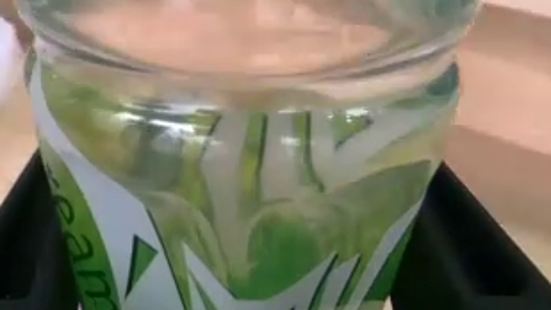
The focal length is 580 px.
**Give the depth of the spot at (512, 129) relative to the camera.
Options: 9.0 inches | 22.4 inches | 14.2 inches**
22.4 inches

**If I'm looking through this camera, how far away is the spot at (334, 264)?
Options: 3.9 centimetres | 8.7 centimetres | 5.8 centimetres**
8.7 centimetres

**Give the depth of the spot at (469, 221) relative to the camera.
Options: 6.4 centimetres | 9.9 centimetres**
9.9 centimetres

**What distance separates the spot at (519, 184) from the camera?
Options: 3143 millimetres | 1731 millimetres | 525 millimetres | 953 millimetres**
525 millimetres

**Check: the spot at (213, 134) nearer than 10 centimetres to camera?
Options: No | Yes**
Yes

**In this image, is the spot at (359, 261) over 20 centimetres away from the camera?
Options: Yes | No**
No

